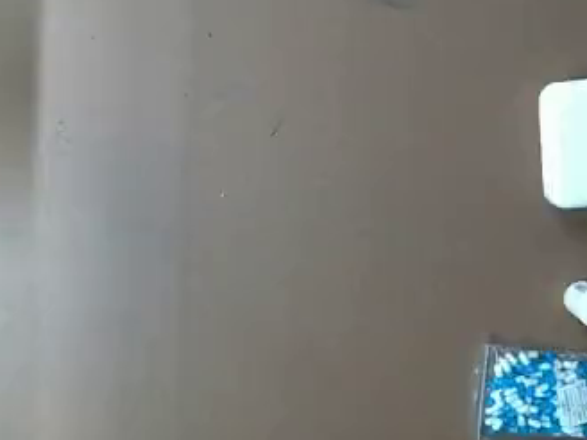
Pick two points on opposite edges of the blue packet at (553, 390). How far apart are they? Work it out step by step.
Physical span ≈ 8.2 cm
Edges: (553, 436), (554, 350)
Span in pixels = √((554 - 553)² + (436 - 350)²) = 86 px
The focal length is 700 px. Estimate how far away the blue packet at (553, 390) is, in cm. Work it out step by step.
Distance from the camera = focal length · physical span / span in pixels = 700 · 8.2 / 86 = 66.7 cm
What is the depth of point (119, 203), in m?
0.63
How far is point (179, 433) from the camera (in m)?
0.66
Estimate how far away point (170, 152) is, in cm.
62.1
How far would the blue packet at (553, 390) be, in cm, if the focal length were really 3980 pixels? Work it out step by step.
Distance from the camera = focal length · physical span / span in pixels = 3980 · 8.2 / 86 = 379.5 cm
